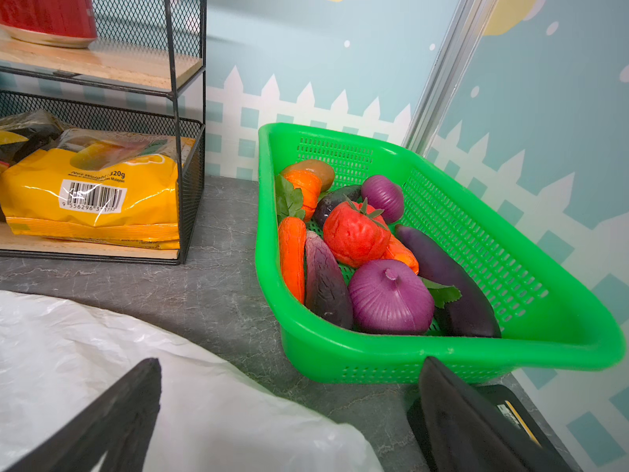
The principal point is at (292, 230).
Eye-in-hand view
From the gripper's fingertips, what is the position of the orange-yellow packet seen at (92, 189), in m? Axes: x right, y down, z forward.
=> (-0.164, -0.079, 0.127)
